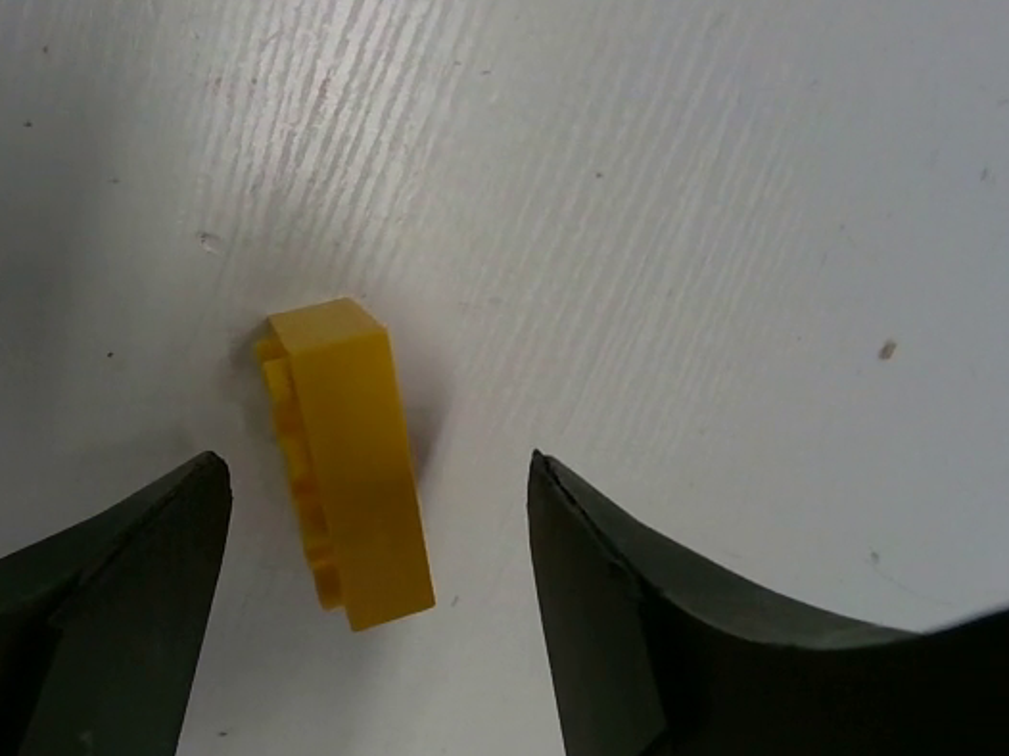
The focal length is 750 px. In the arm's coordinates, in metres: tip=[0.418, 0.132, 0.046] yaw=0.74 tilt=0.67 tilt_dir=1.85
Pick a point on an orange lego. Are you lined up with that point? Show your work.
Orange lego: pixel (348, 488)
Spot straight below the gripper: (375, 469)
Error right in the picture ≈ -0.006 m
Error up in the picture ≈ -0.004 m
Picture right, in the arm's axes = (cos(yaw), sin(yaw)) = (cos(0.74), sin(0.74)) = (0.738, 0.674)
Picture up, in the arm's axes = (-sin(yaw), cos(yaw)) = (-0.674, 0.738)
Move = error right · picture right + error up · picture up = -0.006 · (0.738, 0.674) + (-0.004) · (-0.674, 0.738) = (-0.002, -0.007) m
Goal = tip + move = (0.418, 0.132) + (-0.002, -0.007) = (0.416, 0.125) m
Length of the move = √((-0.002)² + (-0.007)²) = 0.007 m
Lined up (within 0.02 m)? 0.007 < 0.02, so yes
